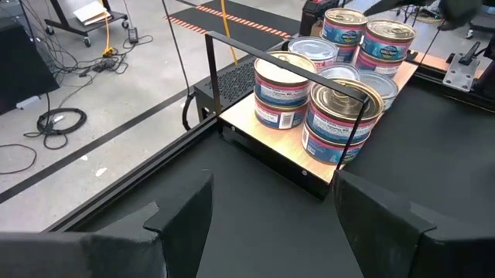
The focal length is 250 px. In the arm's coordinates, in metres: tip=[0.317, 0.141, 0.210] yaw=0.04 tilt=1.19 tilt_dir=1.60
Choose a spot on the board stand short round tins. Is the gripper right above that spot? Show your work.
Board stand short round tins: pixel (339, 116)
Spot straight below the gripper: below the picture
Error right in the picture ≈ 0.091 m
Error up in the picture ≈ 0.154 m
Picture right, in the arm's axes = (cos(yaw), sin(yaw)) = (cos(0.04), sin(0.04)) = (0.999, 0.040)
Picture up, in the arm's axes = (-sin(yaw), cos(yaw)) = (-0.040, 0.999)
Move = error right × picture right + error up × picture up = 0.091 × (0.999, 0.040) + 0.154 × (-0.040, 0.999) = (0.085, 0.157) m
New position = tip + move = (0.317, 0.141) + (0.085, 0.157) = (0.402, 0.298) m
Length of the move = √(0.085² + 0.157²) = 0.179 m
Lined up (within 0.02 m)? 0.179 ≥ 0.02, so no
